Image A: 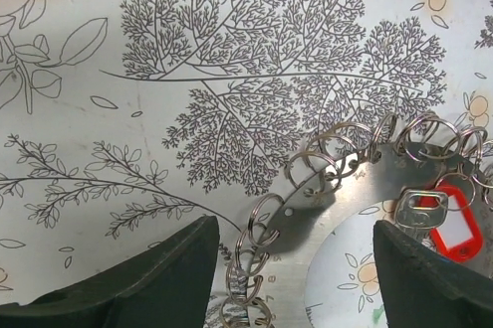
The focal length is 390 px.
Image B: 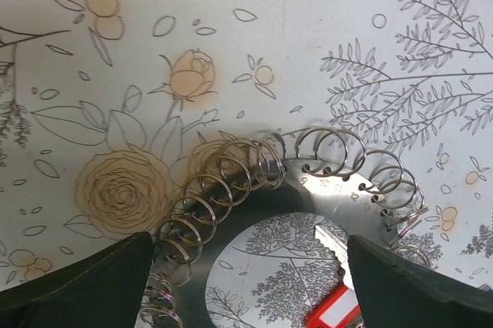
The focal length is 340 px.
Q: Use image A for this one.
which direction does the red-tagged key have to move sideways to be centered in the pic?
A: left
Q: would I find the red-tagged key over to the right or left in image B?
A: right
